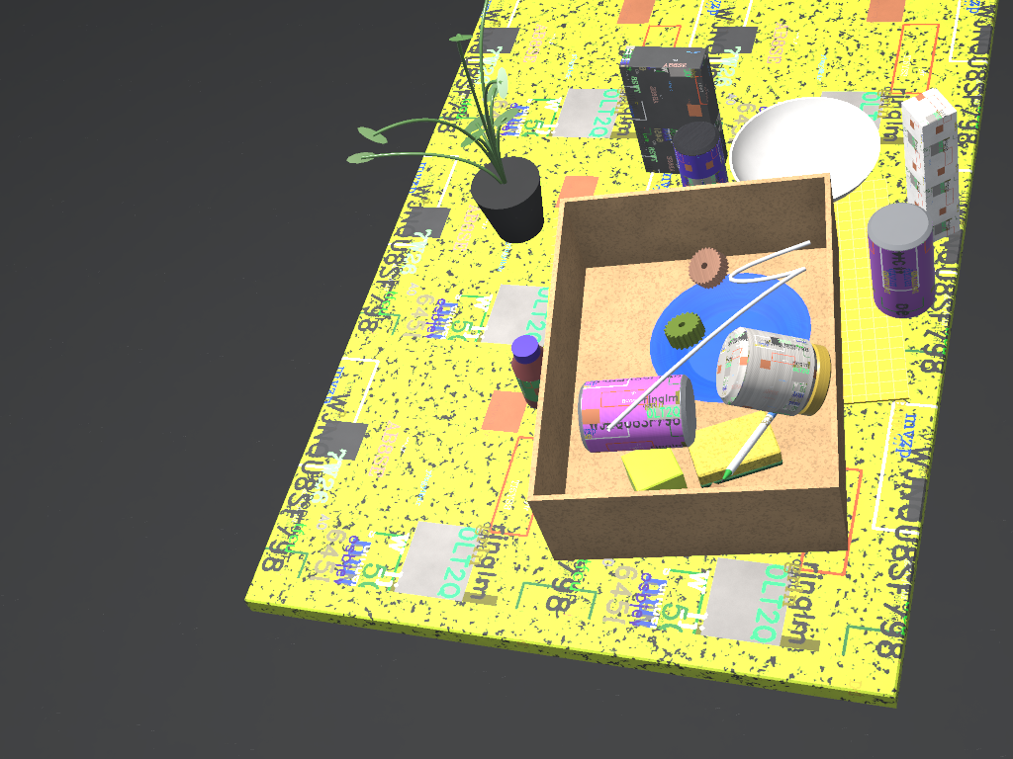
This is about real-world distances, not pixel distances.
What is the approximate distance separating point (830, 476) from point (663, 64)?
1.681 feet

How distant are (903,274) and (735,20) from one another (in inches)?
22.24

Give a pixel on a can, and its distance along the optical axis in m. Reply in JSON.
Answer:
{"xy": [902, 260], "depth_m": 1.571}

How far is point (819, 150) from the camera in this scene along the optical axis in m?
1.822

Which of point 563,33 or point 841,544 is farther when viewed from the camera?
point 563,33

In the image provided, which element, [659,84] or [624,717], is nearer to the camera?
[659,84]

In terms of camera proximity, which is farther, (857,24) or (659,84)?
(857,24)

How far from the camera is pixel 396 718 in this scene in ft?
8.265

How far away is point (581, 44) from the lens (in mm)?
2052

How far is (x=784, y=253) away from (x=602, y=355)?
9.13 inches

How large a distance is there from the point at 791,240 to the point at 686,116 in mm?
195

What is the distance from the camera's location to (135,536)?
2886mm

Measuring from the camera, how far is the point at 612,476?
1623mm

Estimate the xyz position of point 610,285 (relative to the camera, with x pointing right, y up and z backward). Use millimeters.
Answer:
(122, 111, -1781)

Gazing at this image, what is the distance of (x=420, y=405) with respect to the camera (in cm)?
175.3

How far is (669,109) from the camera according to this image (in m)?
1.777

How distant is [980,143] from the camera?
2.934m

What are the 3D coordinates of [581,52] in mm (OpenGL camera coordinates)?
(100, 440, -2043)
